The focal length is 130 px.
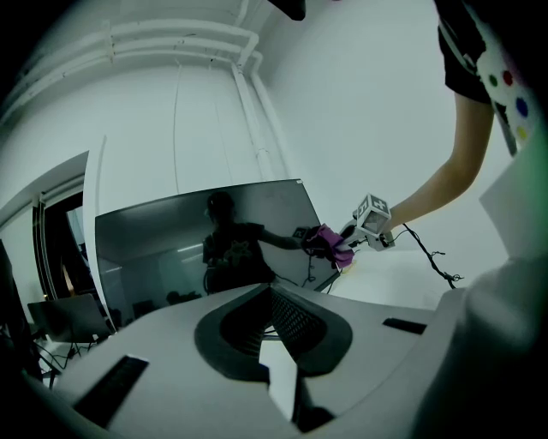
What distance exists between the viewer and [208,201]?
295 mm

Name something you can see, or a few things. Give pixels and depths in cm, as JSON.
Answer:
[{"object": "cloth", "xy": [332, 243], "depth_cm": 39.6}, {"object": "screen", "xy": [188, 249], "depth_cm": 24.5}]

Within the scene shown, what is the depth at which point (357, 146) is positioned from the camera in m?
0.64

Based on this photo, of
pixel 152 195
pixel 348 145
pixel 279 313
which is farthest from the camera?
pixel 348 145

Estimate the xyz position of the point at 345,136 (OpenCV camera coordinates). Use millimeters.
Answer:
(464, -526, 674)

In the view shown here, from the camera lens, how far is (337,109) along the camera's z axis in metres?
0.65

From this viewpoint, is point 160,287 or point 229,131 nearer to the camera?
point 160,287

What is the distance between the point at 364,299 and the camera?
1.157 ft

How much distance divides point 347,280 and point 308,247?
32.6cm

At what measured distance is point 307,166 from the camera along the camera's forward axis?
893 millimetres

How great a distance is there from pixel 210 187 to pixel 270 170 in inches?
14.59

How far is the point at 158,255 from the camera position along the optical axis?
0.21m

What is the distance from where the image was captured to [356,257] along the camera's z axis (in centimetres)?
69.1

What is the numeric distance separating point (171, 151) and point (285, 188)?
704 mm

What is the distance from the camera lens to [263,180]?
830 mm

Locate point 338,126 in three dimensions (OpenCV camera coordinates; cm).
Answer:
(43.3, -60.9, 68.3)

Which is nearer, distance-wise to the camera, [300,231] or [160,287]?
[160,287]

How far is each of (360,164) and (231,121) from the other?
931 millimetres
